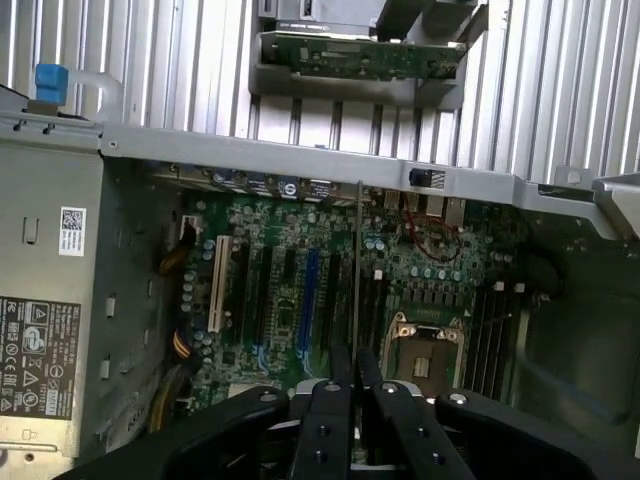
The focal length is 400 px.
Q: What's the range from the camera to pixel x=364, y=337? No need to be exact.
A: ~369 millimetres
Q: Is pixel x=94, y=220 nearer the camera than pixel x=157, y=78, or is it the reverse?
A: pixel x=94, y=220
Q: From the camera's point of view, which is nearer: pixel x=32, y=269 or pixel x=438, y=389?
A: pixel x=32, y=269
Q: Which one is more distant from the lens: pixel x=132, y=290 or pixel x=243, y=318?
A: pixel x=243, y=318
